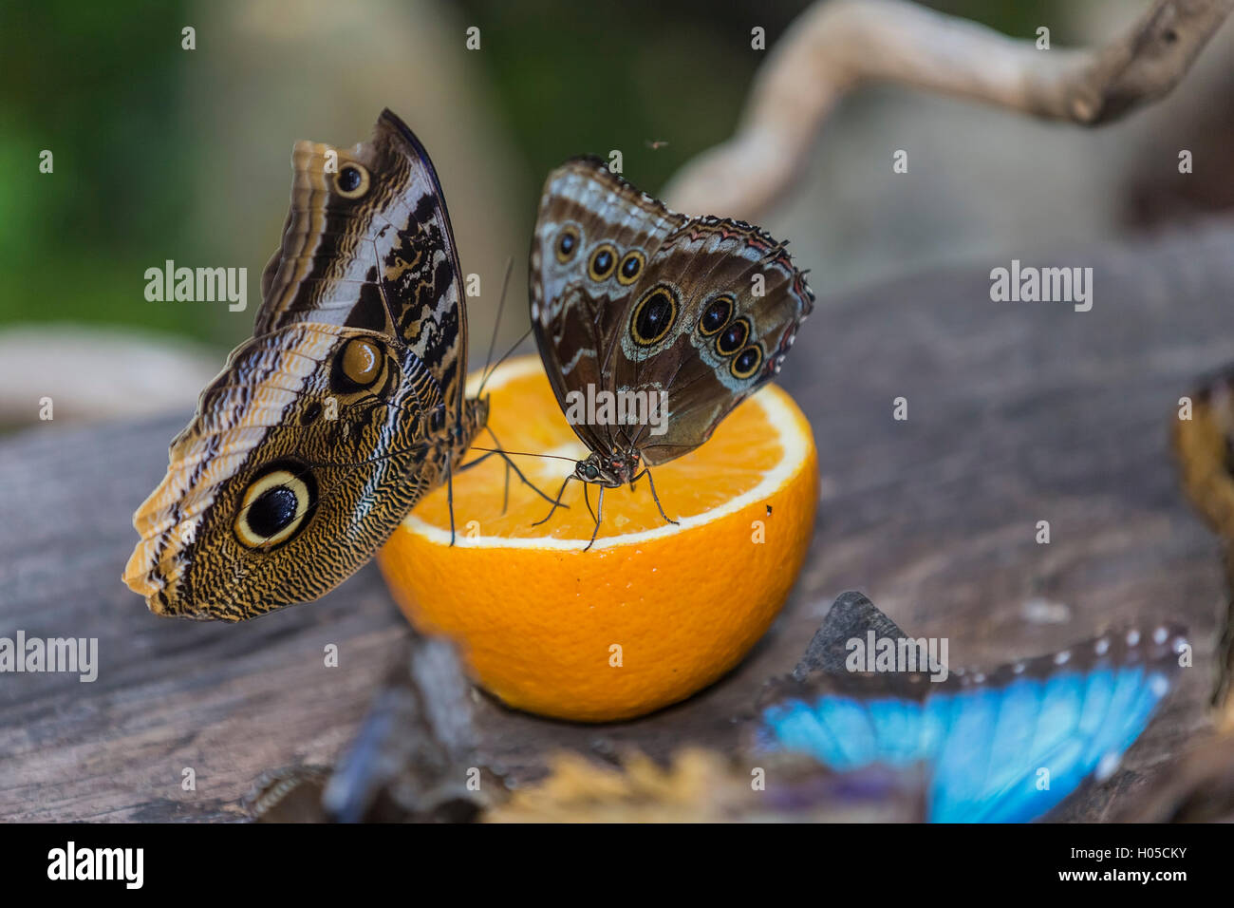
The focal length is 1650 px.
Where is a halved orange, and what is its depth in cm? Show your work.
Pixel: (633, 561)
Edges: (400, 602), (811, 517)
Span in pixels = sqrt((811 - 400)^2 + (602 - 517)^2) = 420 px
Actual span: about 7.7 cm
Depth = focal length * actual span / span in pixels = 1650 * 7.7 / 420 = 30.2 cm
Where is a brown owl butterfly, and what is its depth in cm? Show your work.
Pixel: (320, 395)
Edges: (220, 617), (427, 155)
Span in pixels = sqrt((427 - 220)^2 + (617 - 155)^2) = 506 px
Actual span: about 9.6 cm
Depth = focal length * actual span / span in pixels = 1650 * 9.6 / 506 = 31.3 cm
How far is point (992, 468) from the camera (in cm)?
39.2
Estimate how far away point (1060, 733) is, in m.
0.265
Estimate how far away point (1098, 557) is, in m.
0.362
